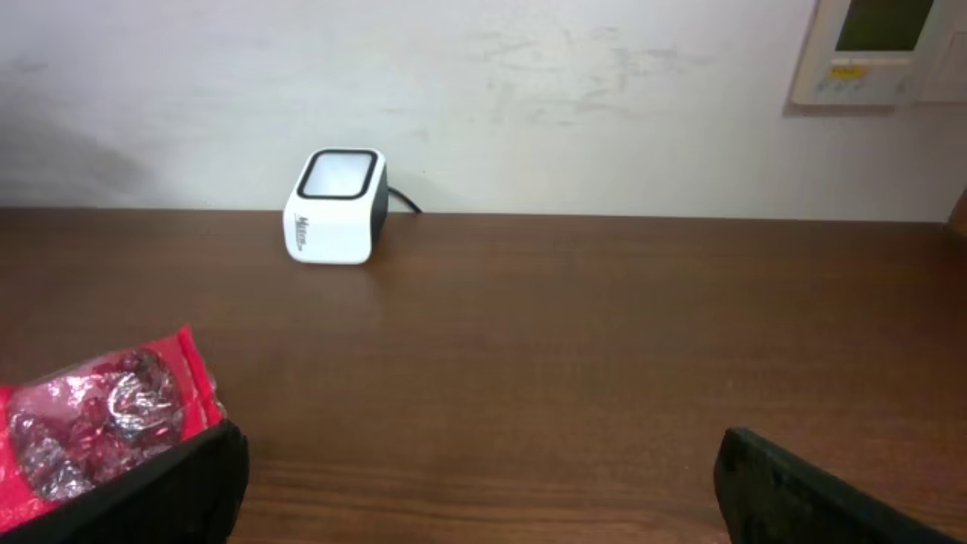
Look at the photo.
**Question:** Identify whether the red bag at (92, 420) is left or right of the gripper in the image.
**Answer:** left

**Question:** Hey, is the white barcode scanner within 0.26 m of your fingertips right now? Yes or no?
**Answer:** no

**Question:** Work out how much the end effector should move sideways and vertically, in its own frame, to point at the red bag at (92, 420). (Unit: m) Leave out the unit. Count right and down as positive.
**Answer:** [-0.209, 0.111]

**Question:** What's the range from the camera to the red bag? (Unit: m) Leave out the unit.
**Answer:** 0.262

